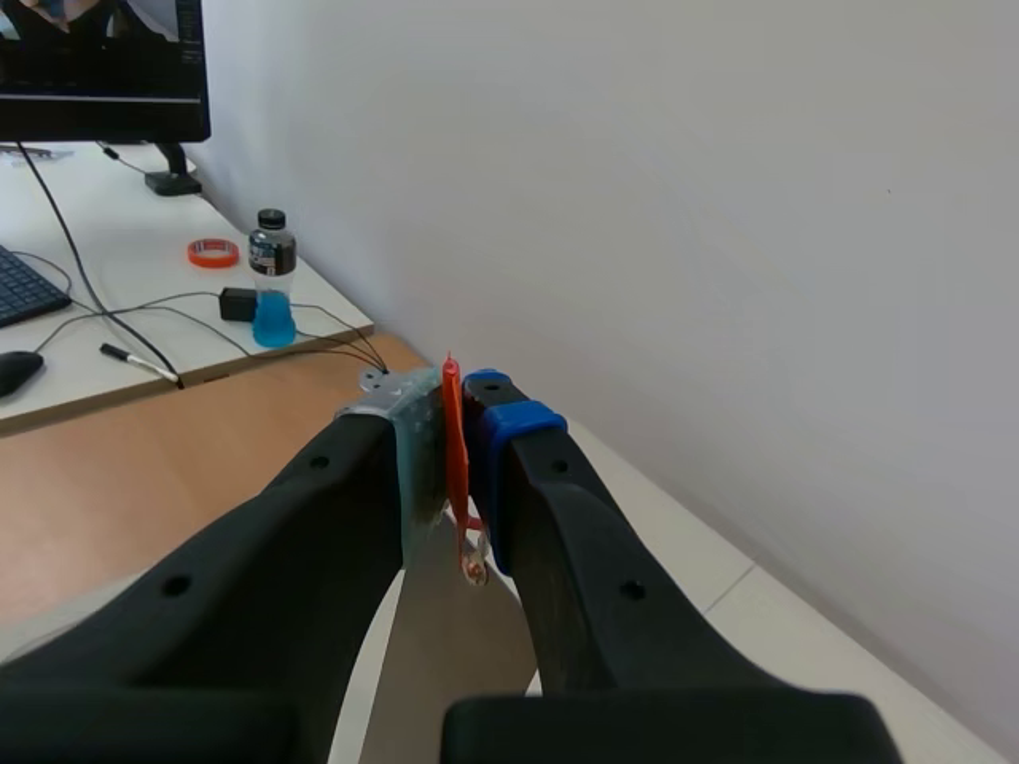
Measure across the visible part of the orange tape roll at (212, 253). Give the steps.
True span ≈ 9.4 cm
Edge pixels: (187, 253), (239, 253)
Apparent span = 239 - 187 = 52 px
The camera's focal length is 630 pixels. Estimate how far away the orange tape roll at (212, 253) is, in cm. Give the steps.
Depth = focal length × true span / apparent span = 630 × 9.4 / 52 = 113.9 cm
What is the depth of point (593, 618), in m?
0.061
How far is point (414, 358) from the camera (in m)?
1.087
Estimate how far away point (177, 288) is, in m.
1.094
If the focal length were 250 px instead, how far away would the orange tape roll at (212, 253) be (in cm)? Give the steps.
Depth = focal length × true span / apparent span = 250 × 9.4 / 52 = 45.2 cm
